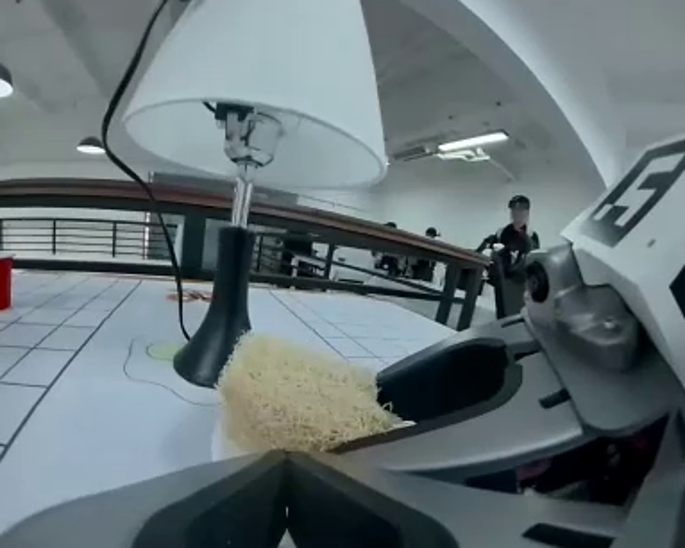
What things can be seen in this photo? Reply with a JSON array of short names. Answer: ["table lamp", "black cord", "pale yellow fibrous object", "robot gripper", "red object", "railing", "people", "ceiling lights"]
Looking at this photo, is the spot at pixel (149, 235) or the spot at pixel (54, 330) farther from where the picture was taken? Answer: The spot at pixel (149, 235) is further.
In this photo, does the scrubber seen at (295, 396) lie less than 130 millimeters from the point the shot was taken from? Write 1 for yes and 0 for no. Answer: 1
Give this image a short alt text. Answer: Robot gripper by a fibrous pad and lamp
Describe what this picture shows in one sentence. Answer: A robot gripper is next to a rough, pale yellow fibrous object on a white surface with grid lines, with a white-shaded table lamp behind it and a few people in the background of a large white room.
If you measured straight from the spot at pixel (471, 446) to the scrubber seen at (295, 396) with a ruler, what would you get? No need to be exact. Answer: It comes to 65 millimeters.
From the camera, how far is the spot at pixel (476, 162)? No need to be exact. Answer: Looks like 4324 millimeters.
